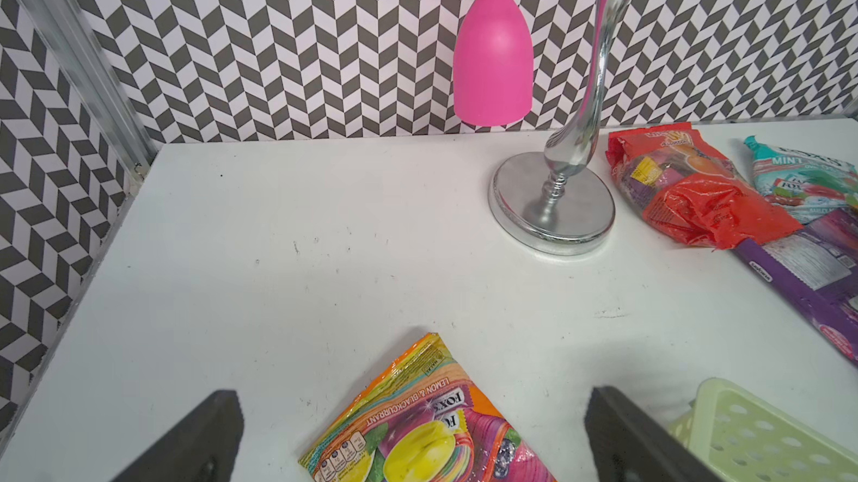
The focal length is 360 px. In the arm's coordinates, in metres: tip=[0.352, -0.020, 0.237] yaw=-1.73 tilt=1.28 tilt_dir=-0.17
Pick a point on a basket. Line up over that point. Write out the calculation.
Basket: at (752, 444)
Spot straight below the gripper: below the image
Gap right in the image: about 0.249 m
Gap up in the image: about 0.034 m
Image right, in the arm's axes = (cos(yaw), sin(yaw)) = (cos(-1.73), sin(-1.73)) = (-0.159, -0.987)
Image up, in the arm's axes = (-sin(yaw), cos(yaw)) = (0.987, -0.159)
Move = gap right * image right + gap up * image up = 0.249 * (-0.159, -0.987) + 0.034 * (0.987, -0.159) = (-0.006, -0.251) m
New position = tip + move = (0.352, -0.020) + (-0.006, -0.251) = (0.346, -0.271) m
Distance to move = sqrt((-0.006)^2 + (-0.251)^2) = 0.251 m
Lined up before the move (within 0.02 m)? 0.251 >= 0.02, so no
